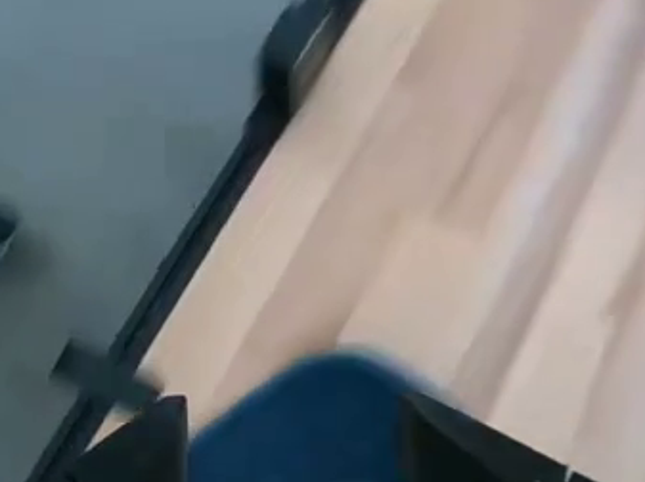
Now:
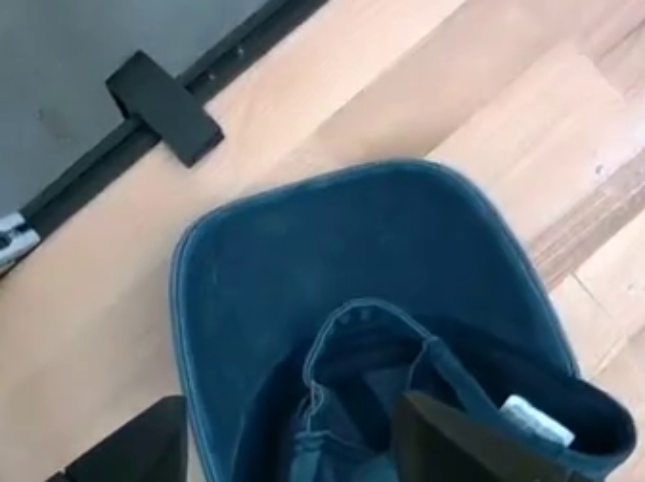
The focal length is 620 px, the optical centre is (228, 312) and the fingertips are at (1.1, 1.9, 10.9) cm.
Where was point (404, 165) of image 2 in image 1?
[320, 359]
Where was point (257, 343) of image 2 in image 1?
out of view
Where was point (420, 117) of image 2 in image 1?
[320, 315]
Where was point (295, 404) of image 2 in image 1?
out of view
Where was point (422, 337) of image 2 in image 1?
out of view
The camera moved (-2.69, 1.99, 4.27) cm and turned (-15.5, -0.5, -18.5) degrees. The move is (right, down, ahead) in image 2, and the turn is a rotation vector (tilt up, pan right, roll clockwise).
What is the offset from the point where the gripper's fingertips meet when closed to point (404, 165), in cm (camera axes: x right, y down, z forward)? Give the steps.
In image 1: (320, 359)
Lens distortion: small
Without the rotation = (320, 359) rotated by (15.5, 0.5, 18.5) degrees = (334, 221)
Shift in x = 334 - 404 = -70 px
Pixels from centre = 334 - 228 = 106 px
Depth = (focal length × move right - pixels from centre × move ahead) / shift = (620 × (-2.69) - 106 × 4.27) / (-70) = (-1667.8 - 452.62) / (-70) = -2120.42 / (-70) = 30.3 cm
Right of the camera = (x - centre x) × depth / focal length = (404 - 228) × 30.3 / 620 = 8.6 cm
Down from the camera = (y - centre y) × depth / focal length = (165 - 312) × 30.3 / 620 = -7.2 cm
From the fingertips = (right, down, depth) - fingertips = (8.6, -7.2, 30.3) - (1.1, 1.9, 10.9) = (7.5, -9.1, 19.4) cm
Between the fingers? no
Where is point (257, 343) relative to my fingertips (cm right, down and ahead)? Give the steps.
In image 1: out of view, so can't triangulate
Depth by eye ≈ 29.6 cm
Right of the camera = (x - centre x) × depth / focal length = (257 - 228) × 29.6 / 620 = 1.4 cm
Down from the camera = (y - centre y) × depth / focal length = (343 - 312) × 29.6 / 620 = 1.5 cm
From the fingertips = (right, down, depth) - fingertips = (1.4, 1.5, 29.6) - (1.1, 1.9, 10.9) = (0.3, -0.4, 18.7) cm
Between the fingers? no
